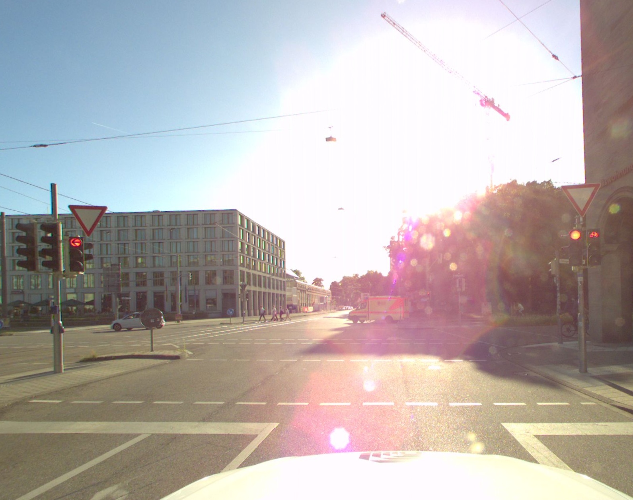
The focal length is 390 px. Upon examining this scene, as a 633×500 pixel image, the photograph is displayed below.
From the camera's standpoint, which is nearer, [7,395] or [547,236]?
[7,395]

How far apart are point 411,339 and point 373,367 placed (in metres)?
8.05

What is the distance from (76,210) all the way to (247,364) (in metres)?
5.39

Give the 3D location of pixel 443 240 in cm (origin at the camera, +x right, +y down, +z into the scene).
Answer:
(1582, -122, 4640)

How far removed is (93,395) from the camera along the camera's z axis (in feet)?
24.5

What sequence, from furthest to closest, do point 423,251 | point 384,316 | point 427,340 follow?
point 423,251, point 384,316, point 427,340

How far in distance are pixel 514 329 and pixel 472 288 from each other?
21.5m

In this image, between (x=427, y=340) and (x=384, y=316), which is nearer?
(x=427, y=340)

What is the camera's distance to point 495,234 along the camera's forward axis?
44.1 m

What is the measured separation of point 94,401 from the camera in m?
7.01

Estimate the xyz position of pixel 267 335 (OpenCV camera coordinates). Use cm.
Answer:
(-259, 469, 2178)

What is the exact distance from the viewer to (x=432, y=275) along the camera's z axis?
4390 centimetres

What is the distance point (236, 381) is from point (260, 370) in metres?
1.20

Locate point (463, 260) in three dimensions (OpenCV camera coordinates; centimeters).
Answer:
(1637, 100, 4082)

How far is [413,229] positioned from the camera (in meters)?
50.8

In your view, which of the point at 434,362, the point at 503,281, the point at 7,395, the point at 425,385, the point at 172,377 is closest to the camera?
the point at 425,385

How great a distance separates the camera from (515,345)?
13438mm

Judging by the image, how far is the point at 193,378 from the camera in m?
8.84

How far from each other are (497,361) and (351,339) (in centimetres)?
881

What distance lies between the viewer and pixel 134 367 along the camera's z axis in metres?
10.6

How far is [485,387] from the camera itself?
264 inches

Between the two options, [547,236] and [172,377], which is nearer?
[172,377]

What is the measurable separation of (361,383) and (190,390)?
3.27m
